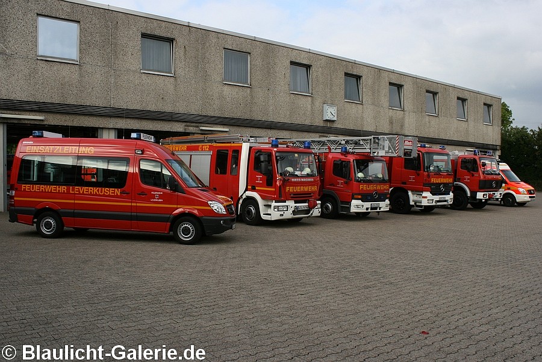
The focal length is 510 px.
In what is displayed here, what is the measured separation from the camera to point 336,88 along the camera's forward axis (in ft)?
88.0

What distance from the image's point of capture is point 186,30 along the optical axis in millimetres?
21125

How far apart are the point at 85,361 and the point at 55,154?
852cm

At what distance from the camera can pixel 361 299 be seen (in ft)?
21.9

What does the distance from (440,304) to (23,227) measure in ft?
37.2

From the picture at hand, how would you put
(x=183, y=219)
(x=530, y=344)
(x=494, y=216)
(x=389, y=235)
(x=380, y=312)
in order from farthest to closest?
(x=494, y=216) → (x=389, y=235) → (x=183, y=219) → (x=380, y=312) → (x=530, y=344)

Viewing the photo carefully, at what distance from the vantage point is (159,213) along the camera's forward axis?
1119cm

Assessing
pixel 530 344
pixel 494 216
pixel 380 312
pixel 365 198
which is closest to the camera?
pixel 530 344

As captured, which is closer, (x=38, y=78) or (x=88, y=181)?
(x=88, y=181)

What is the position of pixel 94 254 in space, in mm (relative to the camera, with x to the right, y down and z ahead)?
(-3325, 1393, 9609)

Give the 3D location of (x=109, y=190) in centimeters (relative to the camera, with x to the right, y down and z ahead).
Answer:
(-362, 21, 1141)

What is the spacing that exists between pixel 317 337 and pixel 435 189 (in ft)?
51.3

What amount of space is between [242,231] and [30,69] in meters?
9.94

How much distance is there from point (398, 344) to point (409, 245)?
697cm

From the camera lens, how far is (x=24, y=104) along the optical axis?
17516 millimetres

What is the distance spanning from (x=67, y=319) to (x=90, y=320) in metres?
0.26

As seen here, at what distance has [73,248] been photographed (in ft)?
34.1

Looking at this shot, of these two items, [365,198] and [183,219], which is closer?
[183,219]

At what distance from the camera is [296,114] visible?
24969 millimetres

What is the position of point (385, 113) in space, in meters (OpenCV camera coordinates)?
(6.63, -3.93, 29.56)

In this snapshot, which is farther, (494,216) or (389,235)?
(494,216)

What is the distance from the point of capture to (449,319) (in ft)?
19.3

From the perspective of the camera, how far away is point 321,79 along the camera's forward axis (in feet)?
85.9
